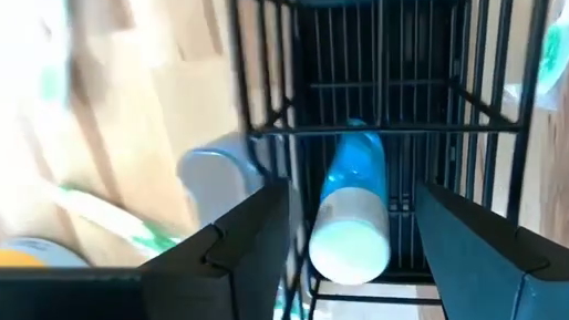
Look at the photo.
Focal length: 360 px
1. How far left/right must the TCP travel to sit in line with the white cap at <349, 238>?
I'd say 0.002 meters to the left.
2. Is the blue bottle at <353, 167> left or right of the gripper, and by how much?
Roughly 0.002 meters to the right.
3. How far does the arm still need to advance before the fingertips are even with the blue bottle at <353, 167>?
Estimated 0.022 meters.
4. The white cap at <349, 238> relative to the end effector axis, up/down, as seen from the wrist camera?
Go 0.005 meters down.
